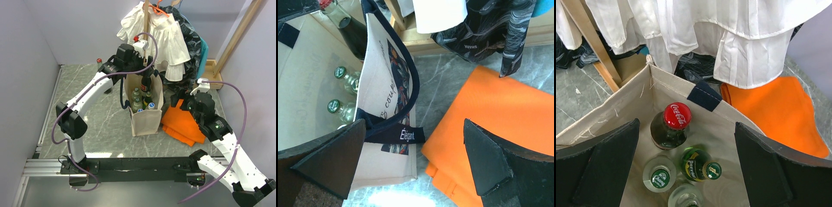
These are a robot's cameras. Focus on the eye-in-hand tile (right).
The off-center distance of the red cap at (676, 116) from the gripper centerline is 0.01 m left.
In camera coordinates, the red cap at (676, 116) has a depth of 0.16 m.
